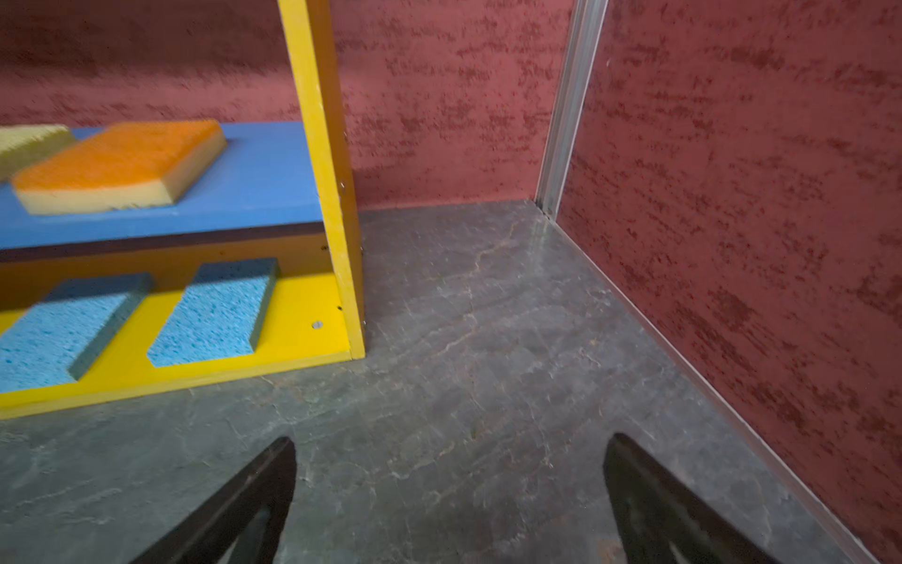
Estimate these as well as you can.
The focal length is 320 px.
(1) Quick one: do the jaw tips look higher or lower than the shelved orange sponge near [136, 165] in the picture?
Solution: lower
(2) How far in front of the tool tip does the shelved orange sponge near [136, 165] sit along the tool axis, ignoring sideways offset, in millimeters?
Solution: 129 millimeters
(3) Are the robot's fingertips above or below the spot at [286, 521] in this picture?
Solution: above
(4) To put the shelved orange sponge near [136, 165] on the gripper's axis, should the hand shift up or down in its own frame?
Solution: up
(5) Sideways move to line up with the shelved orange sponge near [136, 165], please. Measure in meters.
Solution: left 0.175 meters
